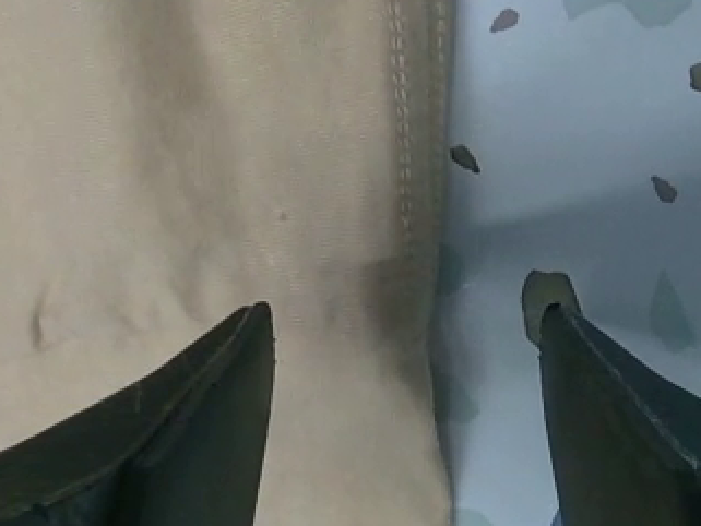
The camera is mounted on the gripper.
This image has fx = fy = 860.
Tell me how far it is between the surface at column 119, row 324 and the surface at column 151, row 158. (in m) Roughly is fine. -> Close to 0.05 m.
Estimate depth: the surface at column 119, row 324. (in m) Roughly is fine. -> Its depth is about 0.20 m.
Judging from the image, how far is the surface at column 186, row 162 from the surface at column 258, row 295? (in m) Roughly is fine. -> 0.03 m or so.
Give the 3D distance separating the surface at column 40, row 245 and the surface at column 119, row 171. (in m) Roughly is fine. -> Roughly 0.04 m.
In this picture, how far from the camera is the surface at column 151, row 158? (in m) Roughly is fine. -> Its depth is about 0.18 m.
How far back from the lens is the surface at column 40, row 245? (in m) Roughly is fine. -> Roughly 0.20 m.
